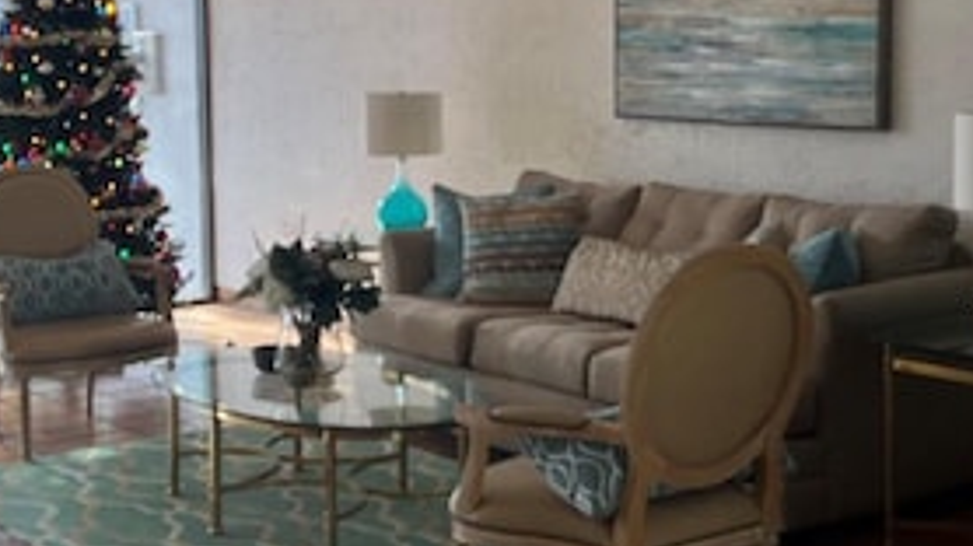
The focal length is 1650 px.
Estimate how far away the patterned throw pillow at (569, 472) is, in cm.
400.8
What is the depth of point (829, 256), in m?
5.430
